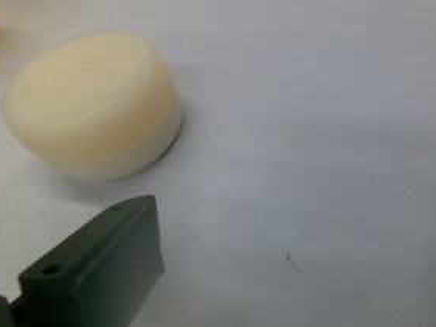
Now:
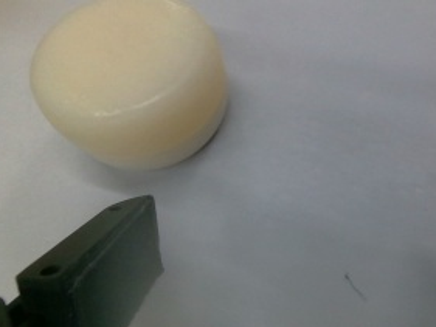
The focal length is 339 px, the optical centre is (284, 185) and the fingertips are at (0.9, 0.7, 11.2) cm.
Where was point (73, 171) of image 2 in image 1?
[43, 189]
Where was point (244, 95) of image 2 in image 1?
[197, 113]
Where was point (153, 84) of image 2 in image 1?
[105, 94]
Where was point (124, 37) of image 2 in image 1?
[84, 64]
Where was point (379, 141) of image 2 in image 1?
[323, 139]
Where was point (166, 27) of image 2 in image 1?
[119, 52]
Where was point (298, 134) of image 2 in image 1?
[247, 139]
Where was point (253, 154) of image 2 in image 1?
[206, 159]
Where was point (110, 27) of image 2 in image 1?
[73, 57]
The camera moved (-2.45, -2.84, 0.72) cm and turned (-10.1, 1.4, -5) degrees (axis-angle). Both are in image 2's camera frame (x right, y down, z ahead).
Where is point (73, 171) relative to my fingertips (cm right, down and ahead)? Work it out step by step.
In image 1: (43, 189)
Lens distortion: small
Without the rotation = (43, 189) rotated by (10.1, -1.4, 5) degrees = (29, 106)
Disparity in y = 106 - 171 = -65 px
Pixels from centre = 106 - 185 = -79 px
Depth = (focal length * move down - pixels from centre * move ahead) / disparity = (339 * (-2.84) - (-79) * 0.72) / (-65) = (-962.76 - (-56.88)) / (-65) = -905.88 / (-65) = 13.9 cm
Right of the camera ~ -8.8 cm
Down from the camera ~ -0.6 cm
From the fingertips = (right, down, depth) - fingertips = (-8.8, -0.6, 13.9) - (0.9, 0.7, 11.2) = (-9.7, -1.3, 2.7) cm
Between the fingers? no
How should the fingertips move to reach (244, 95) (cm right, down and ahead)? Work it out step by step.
In image 1: (197, 113)
Lens distortion: small
Without the rotation = (197, 113) rotated by (10.1, -1.4, 5) degrees = (193, 38)
Disparity in y = 38 - 95 = -57 px
Pixels from centre = 38 - 185 = -147 px
Depth = (focal length * move down - pixels from centre * move ahead) / disparity = (339 * (-2.84) - (-147) * 0.72) / (-57) = (-962.76 - (-105.84)) / (-57) = -856.92 / (-57) = 15.0 cm
Right of the camera = (x - centre x) * depth / focal length = (244 - 284) * 15.0 / 339 = -1.8 cm
Down from the camera = (y - centre y) * depth / focal length = (95 - 185) * 15.0 / 339 = -4.0 cm
From the fingertips = (right, down, depth) - fingertips = (-1.8, -4.0, 15.0) - (0.9, 0.7, 11.2) = (-2.7, -4.7, 3.8) cm
Between the fingers? no
